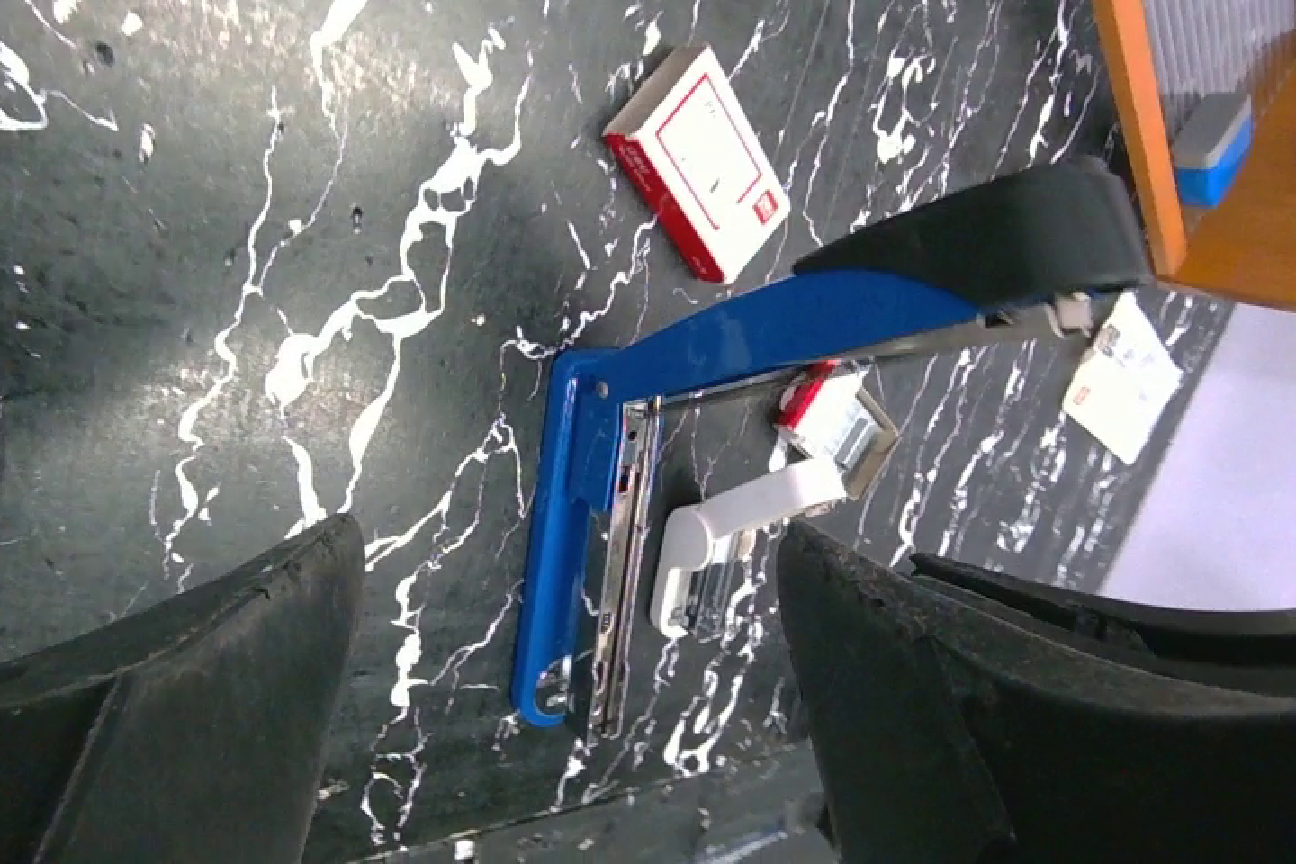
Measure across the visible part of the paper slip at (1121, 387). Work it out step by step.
Physical size ~ 8.5 cm
Edges: (1094, 434), (1154, 331)
Size in the image = sqrt((1154 - 1094)**2 + (434 - 331)**2) = 119 px
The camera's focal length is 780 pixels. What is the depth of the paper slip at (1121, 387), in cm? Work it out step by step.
Depth = focal length * physical size / size in the image = 780 * 8.5 / 119 = 55.7 cm
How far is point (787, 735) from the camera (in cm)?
45.0
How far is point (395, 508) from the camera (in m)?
0.245
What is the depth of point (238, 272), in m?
0.195
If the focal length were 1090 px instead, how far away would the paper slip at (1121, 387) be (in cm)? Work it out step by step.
Depth = focal length * physical size / size in the image = 1090 * 8.5 / 119 = 77.9 cm
